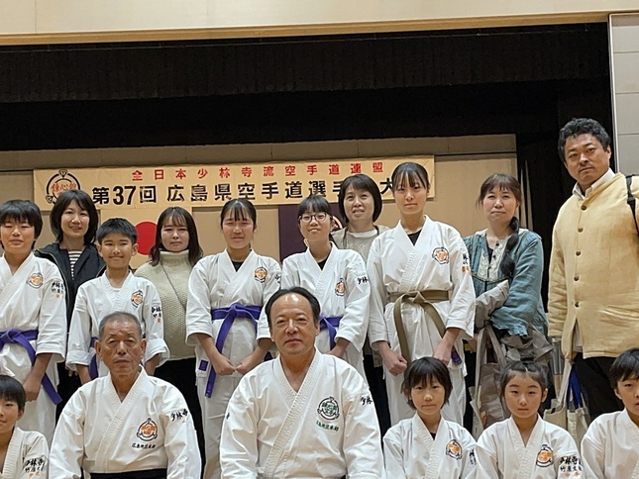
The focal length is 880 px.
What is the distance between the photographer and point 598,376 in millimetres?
3843

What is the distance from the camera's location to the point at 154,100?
11.4 meters

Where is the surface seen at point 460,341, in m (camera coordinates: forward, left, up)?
(4.13, -0.66, -0.48)

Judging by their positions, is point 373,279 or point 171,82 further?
point 171,82

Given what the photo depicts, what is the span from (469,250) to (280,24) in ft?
20.1

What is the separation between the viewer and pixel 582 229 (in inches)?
154

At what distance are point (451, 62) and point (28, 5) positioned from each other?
4860 millimetres

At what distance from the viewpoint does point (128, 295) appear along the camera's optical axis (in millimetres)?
4149

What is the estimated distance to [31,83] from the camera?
33.5 feet

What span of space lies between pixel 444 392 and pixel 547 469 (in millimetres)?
497

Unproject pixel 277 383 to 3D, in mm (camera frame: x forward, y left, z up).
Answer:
(3458, 165, -571)

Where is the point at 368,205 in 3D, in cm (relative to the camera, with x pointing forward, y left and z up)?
(455, -25, 17)

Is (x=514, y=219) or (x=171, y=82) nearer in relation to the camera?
(x=514, y=219)

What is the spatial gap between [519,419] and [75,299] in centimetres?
218

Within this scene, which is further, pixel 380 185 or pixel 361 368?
pixel 380 185

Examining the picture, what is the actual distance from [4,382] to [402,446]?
1.64m

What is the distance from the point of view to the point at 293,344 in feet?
11.1

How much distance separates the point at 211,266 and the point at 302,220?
0.51 meters

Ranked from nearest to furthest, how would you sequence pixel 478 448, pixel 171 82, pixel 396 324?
pixel 478 448
pixel 396 324
pixel 171 82

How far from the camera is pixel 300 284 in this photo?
4245 mm

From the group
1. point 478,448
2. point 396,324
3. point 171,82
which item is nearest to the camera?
point 478,448

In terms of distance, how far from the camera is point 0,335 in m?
3.99

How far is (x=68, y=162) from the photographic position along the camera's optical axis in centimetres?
1201
